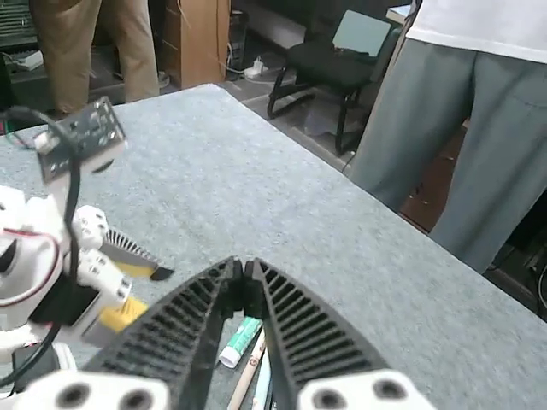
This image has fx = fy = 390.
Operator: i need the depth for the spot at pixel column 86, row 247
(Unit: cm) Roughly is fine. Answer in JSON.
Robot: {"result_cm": 22}
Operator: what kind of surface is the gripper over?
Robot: It's over a light grey, speckled tabletop.
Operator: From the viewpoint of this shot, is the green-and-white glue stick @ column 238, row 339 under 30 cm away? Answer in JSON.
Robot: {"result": false}
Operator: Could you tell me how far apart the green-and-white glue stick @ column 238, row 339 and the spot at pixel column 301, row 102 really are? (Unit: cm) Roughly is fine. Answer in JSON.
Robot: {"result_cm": 178}
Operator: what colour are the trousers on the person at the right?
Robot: They're a grey-blue colour.
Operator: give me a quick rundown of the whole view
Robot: Black ribbed gripper fingers point in from the bottom edge over a tabletop, with a green-and-white tube and a couple of pen-like sticks by the tips. Another robotic mechanism with white parts and a dark cable is on the left. Two people stand around the table, and there's a chair on the floor in the background.
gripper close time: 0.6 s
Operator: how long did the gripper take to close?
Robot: 0.6 s
